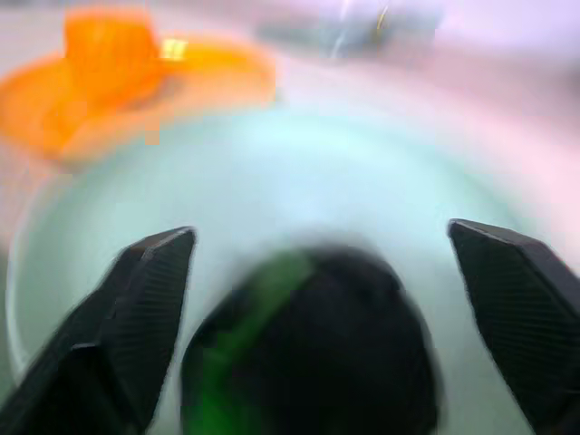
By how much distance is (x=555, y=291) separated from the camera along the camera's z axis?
0.205 feet

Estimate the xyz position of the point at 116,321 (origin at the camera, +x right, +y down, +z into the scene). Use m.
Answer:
(-0.029, 0.018, 0.060)

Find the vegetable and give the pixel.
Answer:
[309, 358]

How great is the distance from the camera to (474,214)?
0.15 meters

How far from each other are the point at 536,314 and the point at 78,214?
0.17m

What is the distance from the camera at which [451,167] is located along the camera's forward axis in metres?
0.17

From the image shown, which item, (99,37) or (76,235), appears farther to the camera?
(99,37)

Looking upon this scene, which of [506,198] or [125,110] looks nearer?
[506,198]

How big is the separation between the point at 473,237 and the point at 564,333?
32 mm

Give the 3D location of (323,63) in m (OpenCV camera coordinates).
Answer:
(0.037, -0.147, 0.342)

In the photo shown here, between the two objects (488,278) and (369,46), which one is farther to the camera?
(369,46)

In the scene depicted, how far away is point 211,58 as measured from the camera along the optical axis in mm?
307

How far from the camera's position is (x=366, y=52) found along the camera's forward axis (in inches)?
14.72

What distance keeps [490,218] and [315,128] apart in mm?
107

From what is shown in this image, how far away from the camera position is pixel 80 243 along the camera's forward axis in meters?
0.14

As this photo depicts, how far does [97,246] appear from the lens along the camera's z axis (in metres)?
0.14

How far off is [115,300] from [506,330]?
0.259 feet

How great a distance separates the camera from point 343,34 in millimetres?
407
